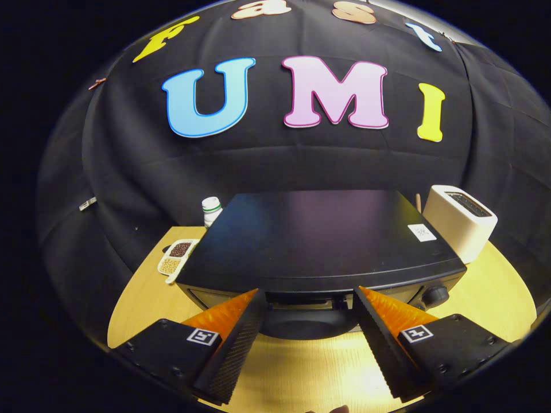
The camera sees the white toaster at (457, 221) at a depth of 11 in.
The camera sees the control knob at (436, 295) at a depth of 5 in.
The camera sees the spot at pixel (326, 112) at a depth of 20 in.
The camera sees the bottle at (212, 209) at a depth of 13 in.
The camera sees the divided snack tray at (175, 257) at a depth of 18 in.
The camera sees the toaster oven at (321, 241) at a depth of 8 in.
